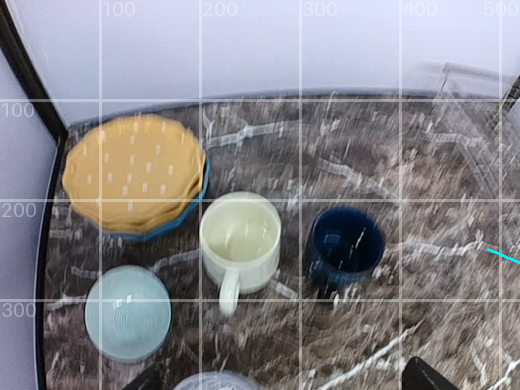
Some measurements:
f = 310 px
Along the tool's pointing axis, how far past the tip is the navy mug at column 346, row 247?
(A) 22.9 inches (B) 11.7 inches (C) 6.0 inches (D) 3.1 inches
(B)
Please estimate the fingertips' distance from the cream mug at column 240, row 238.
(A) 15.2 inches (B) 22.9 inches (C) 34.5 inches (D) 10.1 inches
(D)
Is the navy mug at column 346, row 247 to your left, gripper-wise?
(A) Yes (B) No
(B)
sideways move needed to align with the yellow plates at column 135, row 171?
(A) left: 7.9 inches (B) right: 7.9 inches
(A)
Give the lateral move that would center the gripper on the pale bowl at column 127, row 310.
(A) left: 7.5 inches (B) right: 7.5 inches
(A)
